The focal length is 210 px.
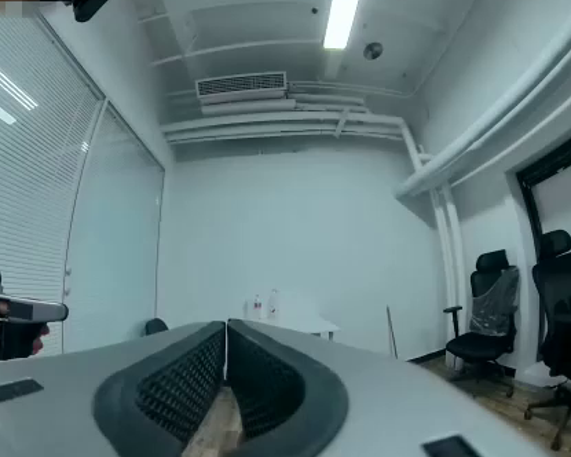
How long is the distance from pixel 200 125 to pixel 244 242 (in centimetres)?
141.4

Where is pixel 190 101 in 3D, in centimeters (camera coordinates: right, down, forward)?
(-108.3, -157.2, 207.4)

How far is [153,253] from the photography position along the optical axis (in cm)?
177.2

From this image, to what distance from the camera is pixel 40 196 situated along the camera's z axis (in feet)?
1.789

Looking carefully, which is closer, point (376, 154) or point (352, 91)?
point (352, 91)

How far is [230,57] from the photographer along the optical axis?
193.3 cm

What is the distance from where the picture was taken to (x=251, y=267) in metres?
2.221

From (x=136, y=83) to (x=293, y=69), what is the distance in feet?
6.072

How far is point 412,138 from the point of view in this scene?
233.1 cm

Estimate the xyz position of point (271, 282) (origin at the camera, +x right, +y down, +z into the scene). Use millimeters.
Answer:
(-135, 586, 2220)

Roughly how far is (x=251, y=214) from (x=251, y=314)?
1114 millimetres

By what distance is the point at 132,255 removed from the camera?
1411 mm

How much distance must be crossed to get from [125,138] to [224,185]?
1273mm

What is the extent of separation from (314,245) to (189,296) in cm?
150.1

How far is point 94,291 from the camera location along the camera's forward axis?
921mm

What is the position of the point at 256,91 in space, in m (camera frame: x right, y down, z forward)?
(-0.231, -1.391, 1.859)

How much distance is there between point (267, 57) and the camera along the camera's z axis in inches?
79.60

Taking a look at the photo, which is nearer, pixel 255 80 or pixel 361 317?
pixel 255 80

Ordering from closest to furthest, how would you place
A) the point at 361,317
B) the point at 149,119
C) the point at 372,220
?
1. the point at 149,119
2. the point at 361,317
3. the point at 372,220

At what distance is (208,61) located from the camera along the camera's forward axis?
6.251 feet

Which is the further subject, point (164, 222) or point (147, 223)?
point (164, 222)

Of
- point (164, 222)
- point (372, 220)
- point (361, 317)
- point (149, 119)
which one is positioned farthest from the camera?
point (372, 220)

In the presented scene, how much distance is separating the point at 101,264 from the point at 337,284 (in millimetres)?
2245
